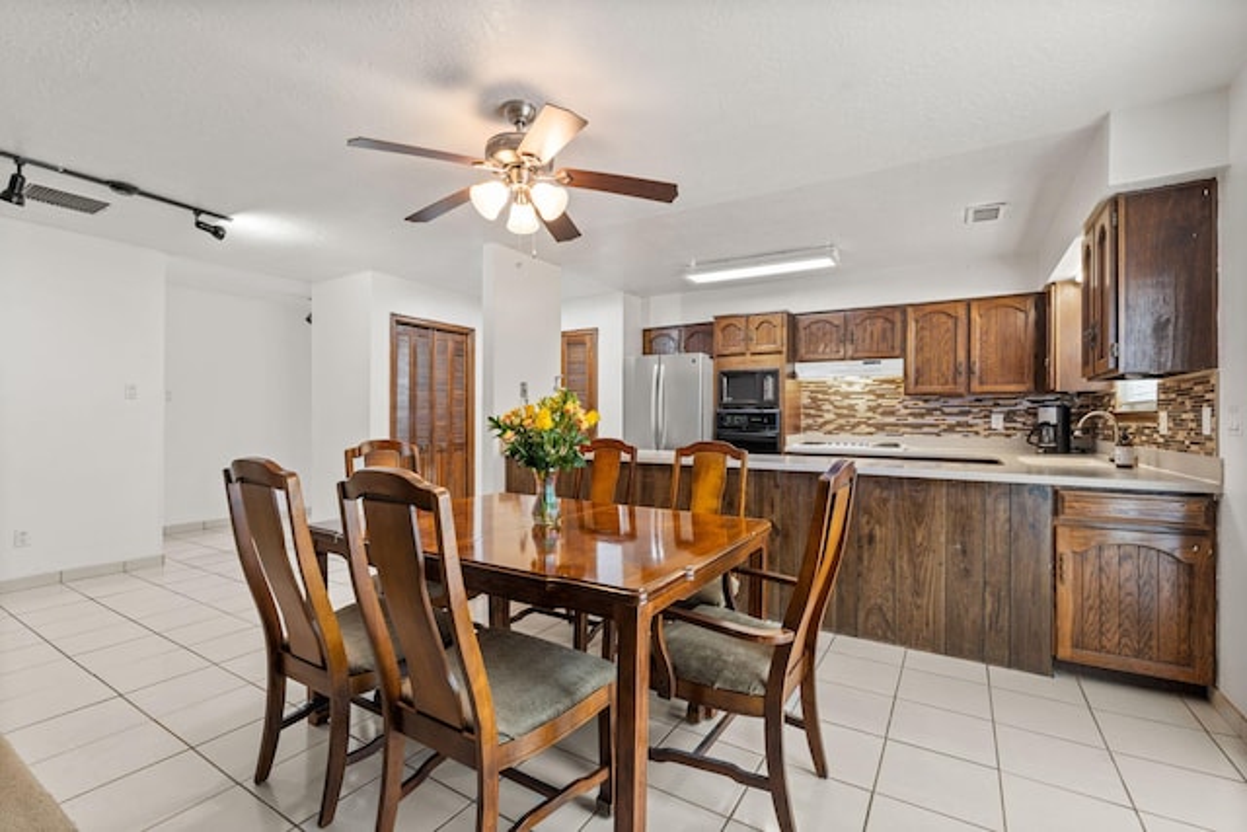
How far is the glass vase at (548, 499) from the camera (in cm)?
219.5
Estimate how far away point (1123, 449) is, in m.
3.037
